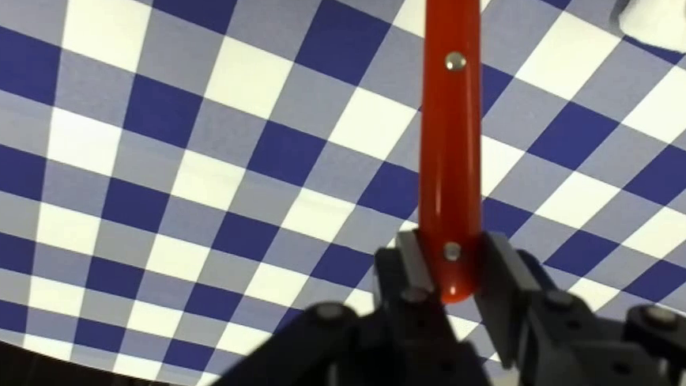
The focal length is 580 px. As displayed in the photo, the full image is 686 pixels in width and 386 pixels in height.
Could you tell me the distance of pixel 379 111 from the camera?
1.167 feet

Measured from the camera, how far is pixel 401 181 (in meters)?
0.396

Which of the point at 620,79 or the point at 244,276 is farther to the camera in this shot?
the point at 244,276

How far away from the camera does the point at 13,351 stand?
126.5cm

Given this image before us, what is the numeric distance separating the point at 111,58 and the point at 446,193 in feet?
0.805

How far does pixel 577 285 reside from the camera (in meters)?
0.477

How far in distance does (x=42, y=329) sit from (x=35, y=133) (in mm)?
227

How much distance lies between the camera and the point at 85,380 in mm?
1175

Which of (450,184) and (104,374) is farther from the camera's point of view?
(104,374)

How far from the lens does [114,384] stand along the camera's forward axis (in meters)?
1.167

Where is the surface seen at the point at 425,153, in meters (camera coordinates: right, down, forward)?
(0.023, -0.011, 0.163)

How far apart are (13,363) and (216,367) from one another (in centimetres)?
91.9

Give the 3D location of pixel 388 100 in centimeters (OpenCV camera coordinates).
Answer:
(2.7, -5.5, 35.0)

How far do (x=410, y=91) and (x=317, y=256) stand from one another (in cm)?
16.2

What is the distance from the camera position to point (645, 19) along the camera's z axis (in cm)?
29.6

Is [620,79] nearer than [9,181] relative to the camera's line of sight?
Yes

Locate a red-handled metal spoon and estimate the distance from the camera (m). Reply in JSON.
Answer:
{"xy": [452, 127], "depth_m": 0.158}

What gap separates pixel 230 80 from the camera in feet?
1.115
